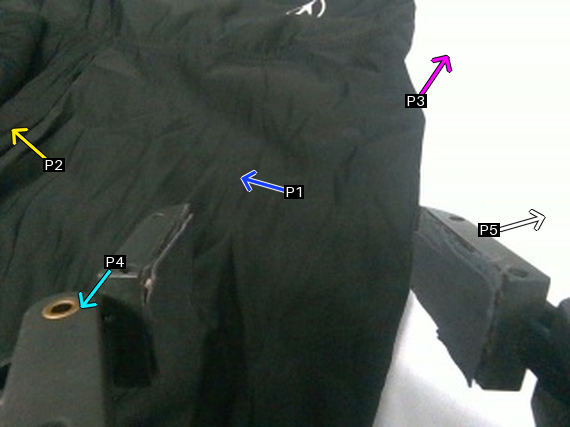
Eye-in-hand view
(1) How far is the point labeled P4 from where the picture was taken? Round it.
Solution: 6 centimetres.
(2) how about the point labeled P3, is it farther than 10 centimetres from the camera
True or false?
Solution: True.
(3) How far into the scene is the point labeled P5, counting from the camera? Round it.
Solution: 16 centimetres.
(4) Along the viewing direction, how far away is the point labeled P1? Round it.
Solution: 19 centimetres.
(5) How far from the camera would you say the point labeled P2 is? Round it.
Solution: 22 centimetres.
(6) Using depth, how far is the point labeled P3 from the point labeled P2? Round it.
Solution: 25 centimetres.
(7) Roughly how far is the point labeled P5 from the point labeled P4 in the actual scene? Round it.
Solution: 17 centimetres.
